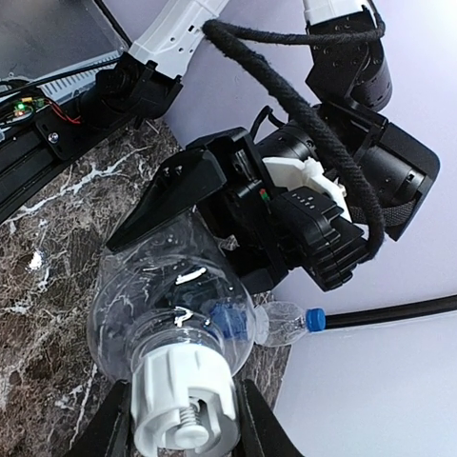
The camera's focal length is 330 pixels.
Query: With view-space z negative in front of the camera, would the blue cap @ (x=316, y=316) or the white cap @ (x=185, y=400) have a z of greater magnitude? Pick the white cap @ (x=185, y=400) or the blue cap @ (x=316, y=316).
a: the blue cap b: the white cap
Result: a
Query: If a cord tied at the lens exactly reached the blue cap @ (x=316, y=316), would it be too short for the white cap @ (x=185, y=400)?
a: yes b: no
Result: b
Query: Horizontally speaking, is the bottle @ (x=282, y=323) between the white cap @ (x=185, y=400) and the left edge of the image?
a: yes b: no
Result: b
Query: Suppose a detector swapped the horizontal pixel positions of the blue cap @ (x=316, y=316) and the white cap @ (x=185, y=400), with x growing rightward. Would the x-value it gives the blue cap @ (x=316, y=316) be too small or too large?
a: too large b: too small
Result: b
